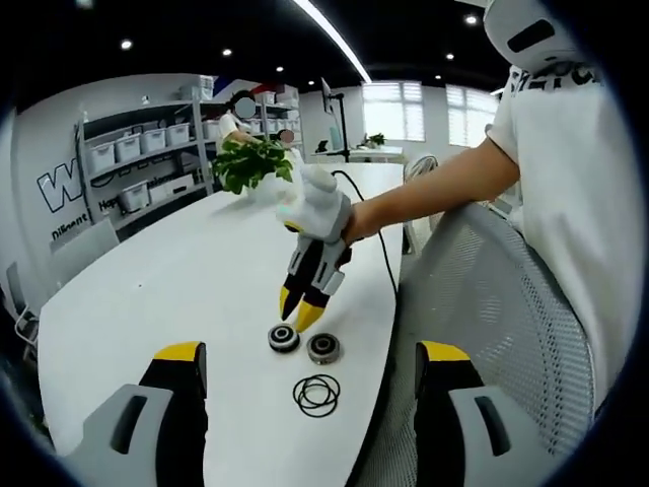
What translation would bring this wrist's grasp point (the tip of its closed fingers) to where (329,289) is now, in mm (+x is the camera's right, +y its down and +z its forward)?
(7, -6, 147)

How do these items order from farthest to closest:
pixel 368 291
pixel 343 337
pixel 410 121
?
pixel 410 121 > pixel 368 291 > pixel 343 337

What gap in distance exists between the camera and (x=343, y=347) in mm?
270

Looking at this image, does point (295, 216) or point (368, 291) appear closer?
point (295, 216)

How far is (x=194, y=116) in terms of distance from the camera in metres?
1.88

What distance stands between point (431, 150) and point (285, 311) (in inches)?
228.51

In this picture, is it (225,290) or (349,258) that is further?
(225,290)

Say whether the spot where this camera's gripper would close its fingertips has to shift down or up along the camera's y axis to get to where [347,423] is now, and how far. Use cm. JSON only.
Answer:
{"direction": "down", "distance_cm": 13.2}

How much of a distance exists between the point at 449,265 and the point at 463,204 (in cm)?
9.6

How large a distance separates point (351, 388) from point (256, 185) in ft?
2.71

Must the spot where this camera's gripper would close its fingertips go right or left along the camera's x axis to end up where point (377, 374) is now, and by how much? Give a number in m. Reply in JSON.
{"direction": "right", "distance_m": 0.067}

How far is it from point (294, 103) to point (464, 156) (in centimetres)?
475.3

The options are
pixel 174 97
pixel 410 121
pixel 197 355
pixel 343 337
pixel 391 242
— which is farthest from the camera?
pixel 410 121

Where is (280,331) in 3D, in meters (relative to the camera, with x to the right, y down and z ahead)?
(-0.056, 0.117, 0.281)

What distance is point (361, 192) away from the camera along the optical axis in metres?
0.92

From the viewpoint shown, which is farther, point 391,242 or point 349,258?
point 391,242

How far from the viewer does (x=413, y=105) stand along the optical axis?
166.34 inches

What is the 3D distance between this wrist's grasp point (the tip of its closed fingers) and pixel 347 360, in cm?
16.5

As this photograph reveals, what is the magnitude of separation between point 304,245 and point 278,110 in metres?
4.41

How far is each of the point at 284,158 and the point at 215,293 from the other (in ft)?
2.32

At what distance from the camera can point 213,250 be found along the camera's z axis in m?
0.56

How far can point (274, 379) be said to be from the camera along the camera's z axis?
231mm

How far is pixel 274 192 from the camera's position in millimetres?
959

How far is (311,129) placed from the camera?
5.29 metres

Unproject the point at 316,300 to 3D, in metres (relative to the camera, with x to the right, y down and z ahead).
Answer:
(-0.005, 0.067, 0.266)

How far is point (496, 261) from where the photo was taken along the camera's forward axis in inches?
6.64

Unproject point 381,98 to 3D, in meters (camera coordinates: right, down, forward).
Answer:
(1.587, -3.858, 4.436)
